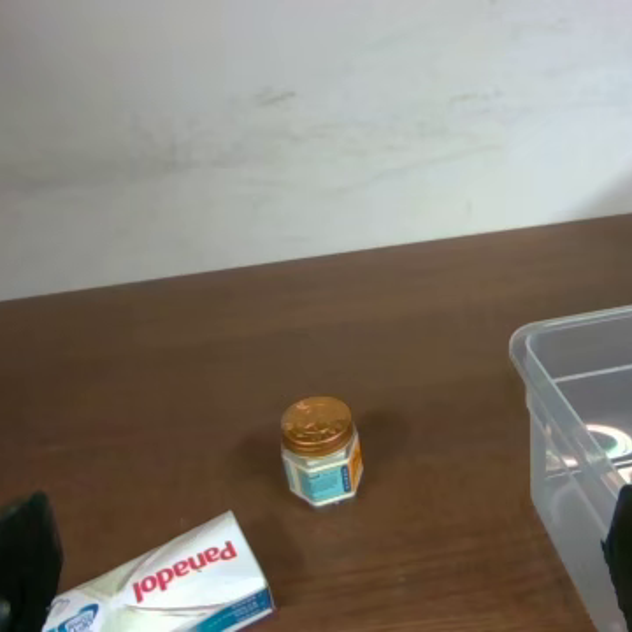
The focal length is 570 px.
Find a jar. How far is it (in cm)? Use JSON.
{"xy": [323, 464], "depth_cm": 30.7}
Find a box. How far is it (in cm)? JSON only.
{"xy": [190, 587], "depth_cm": 25.9}
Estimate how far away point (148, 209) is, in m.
0.61
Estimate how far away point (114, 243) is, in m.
0.63
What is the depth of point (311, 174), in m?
0.60
